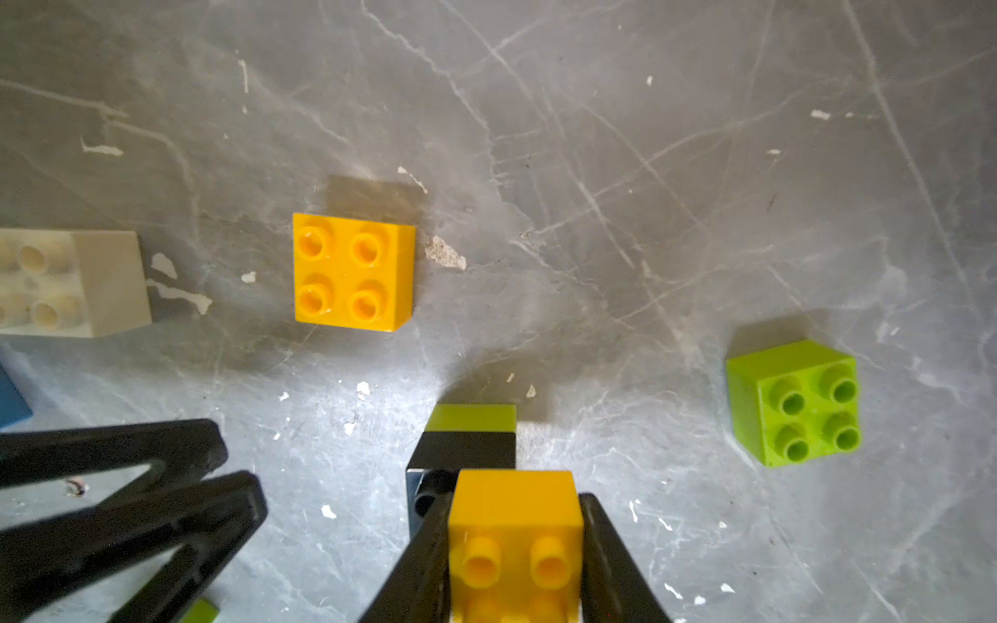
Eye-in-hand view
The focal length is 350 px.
Q1. Measuring how far the yellow brick at (354, 258) is from the green brick at (794, 383), with the tape's end hooked on the green brick at (794, 383), which way does the tape run across the photo: left or right?
A. right
B. left
A1. B. left

Q2. Which way would a fan aimed from the green brick at (794, 383) at the yellow brick at (354, 258) push the air, right or left as seen by the camera?
A. right
B. left
A2. B. left

